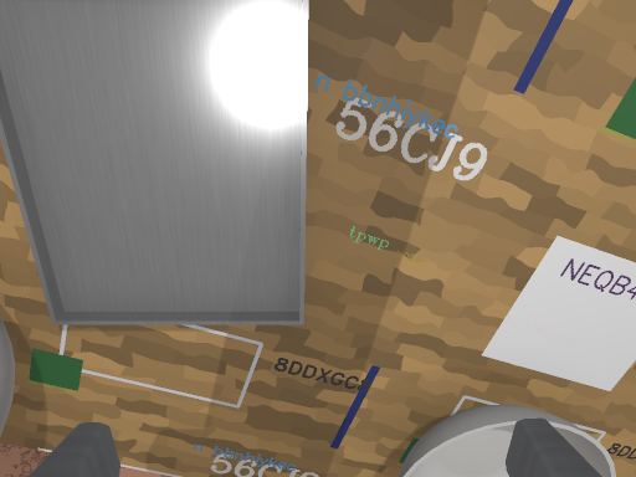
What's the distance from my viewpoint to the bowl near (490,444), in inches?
The bowl near (490,444) sits about 12.6 in away.
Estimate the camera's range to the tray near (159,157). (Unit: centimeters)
Looks like 22.4 cm.
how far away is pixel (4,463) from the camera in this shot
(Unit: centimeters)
The camera is 55.4 cm from pixel (4,463).
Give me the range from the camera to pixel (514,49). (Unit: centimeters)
About 21.1 cm from the camera.
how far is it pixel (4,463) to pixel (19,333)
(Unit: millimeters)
approx 423 mm
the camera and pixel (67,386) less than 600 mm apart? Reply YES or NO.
YES
